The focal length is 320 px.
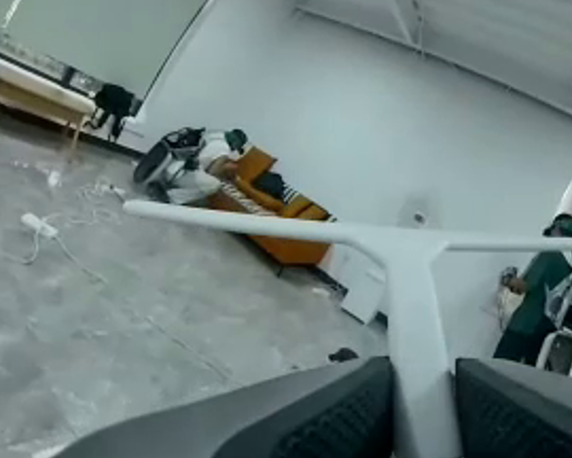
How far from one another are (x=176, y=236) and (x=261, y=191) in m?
1.233

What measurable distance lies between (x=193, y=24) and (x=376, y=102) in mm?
2546

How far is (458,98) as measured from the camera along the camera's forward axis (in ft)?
9.836

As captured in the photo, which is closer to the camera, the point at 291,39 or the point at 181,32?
the point at 181,32

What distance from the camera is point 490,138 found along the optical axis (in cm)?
276.7

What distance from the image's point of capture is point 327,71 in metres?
4.029

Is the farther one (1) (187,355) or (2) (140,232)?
(2) (140,232)

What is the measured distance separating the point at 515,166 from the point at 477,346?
6.129ft

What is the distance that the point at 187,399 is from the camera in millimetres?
1436

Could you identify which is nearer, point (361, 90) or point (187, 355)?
point (187, 355)

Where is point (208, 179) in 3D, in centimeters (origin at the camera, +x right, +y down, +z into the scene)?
(-82.4, -51.0, 361.0)

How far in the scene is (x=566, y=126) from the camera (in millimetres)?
2285

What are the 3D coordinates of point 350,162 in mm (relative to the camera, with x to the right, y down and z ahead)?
(712, -775, 3673)

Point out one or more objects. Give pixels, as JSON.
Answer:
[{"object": "squeegee", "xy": [416, 293]}]

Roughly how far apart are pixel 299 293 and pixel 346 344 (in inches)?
29.15

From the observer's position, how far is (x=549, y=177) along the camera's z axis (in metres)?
2.387

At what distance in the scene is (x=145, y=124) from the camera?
4.353 meters

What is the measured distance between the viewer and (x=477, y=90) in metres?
2.875
